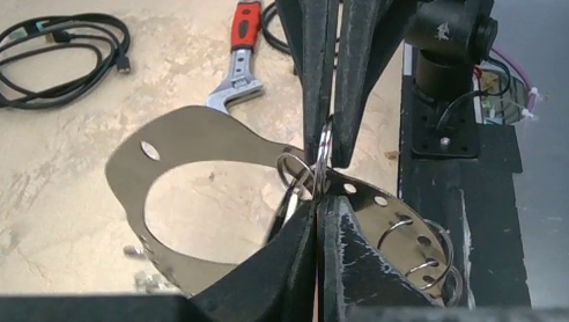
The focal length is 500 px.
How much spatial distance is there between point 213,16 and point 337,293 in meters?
0.671

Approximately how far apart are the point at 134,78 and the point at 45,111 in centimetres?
10.5

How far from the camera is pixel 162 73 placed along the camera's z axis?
2.092 feet

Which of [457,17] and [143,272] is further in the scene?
[143,272]

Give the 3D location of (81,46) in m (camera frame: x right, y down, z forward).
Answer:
(-0.266, -0.152, 0.688)

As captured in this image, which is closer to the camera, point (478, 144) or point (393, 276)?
point (393, 276)

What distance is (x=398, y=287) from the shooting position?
0.085m

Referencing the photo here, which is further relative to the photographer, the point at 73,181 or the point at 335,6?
the point at 73,181

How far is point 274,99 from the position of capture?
58.7cm

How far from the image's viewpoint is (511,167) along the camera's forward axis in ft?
1.573

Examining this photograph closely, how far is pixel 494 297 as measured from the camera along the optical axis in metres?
0.400

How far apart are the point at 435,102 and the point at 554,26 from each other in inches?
9.80

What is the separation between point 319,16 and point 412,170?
39.2 cm

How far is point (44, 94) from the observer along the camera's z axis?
0.614 meters

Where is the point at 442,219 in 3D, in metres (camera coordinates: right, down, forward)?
(0.148, 0.055, 0.454)

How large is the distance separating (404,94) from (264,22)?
229 millimetres

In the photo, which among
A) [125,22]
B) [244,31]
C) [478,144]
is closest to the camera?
[478,144]

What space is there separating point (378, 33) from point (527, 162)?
40.9cm

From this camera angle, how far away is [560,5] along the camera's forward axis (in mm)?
643

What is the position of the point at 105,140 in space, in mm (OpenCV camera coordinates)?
(-192, -23, 572)

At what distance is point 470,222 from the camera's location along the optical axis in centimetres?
44.7

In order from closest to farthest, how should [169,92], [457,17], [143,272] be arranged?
[457,17] < [143,272] < [169,92]

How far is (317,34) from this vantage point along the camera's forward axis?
12.6 cm
